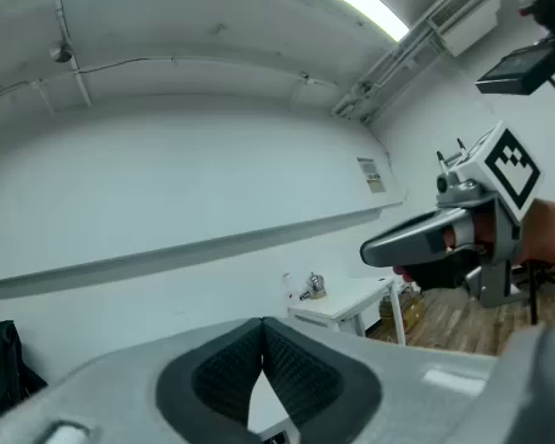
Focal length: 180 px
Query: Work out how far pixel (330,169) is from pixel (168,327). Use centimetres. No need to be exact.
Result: 233 cm
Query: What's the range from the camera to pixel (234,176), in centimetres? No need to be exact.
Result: 159 cm
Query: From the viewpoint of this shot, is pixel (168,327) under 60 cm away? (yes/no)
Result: no
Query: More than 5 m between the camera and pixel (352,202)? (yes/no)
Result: no
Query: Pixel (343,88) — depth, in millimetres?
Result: 2237 mm
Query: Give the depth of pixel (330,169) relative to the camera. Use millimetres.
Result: 2199 mm
